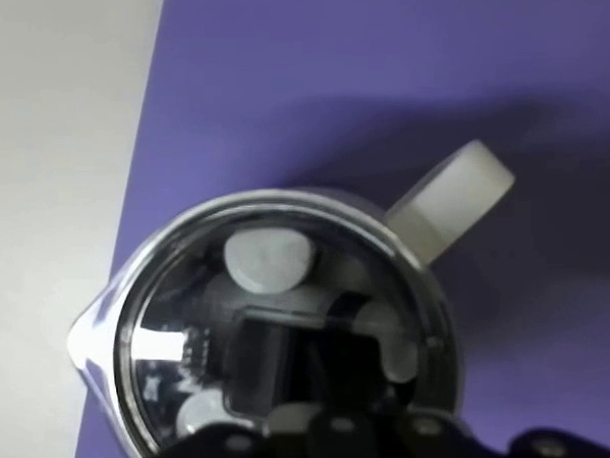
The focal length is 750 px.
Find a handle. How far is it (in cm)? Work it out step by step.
Position in the image: (454, 196)
Edge pixels: (404, 241), (496, 158)
Size in pixels = √((496 − 404)² + (241 − 158)²) = 124 px
Real size ≈ 3.0 cm
Distance from the camera = focal length × real size / size in pixels = 750 × 3.0 / 124 = 18.1 cm
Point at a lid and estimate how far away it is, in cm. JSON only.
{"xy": [164, 390], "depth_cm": 18.9}
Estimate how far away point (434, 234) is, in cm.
17.5
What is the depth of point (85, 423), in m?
0.30
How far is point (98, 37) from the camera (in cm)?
27.3
